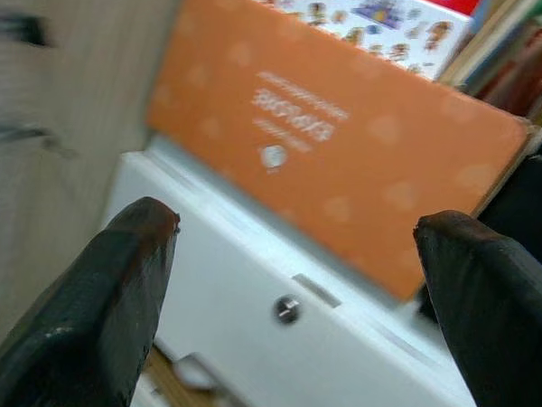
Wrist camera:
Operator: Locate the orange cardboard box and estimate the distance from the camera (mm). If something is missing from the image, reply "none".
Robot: (339, 161), 345 mm
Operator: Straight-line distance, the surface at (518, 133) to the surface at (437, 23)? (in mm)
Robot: around 121 mm
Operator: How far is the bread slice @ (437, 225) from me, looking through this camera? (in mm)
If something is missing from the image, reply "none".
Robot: none
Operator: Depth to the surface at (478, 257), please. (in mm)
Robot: around 73 mm
